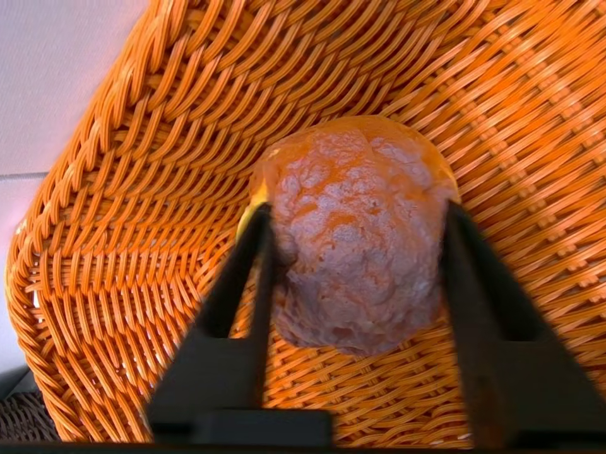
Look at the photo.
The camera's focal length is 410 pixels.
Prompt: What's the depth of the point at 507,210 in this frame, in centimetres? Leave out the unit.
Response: 15.2

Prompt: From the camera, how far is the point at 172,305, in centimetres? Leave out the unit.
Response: 23.4

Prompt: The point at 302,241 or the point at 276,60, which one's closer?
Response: point at 302,241

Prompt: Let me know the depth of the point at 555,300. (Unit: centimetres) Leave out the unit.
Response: 14.7

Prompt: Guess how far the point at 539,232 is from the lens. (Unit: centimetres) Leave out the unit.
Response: 14.7

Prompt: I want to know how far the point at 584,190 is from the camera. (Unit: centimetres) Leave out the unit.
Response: 13.7

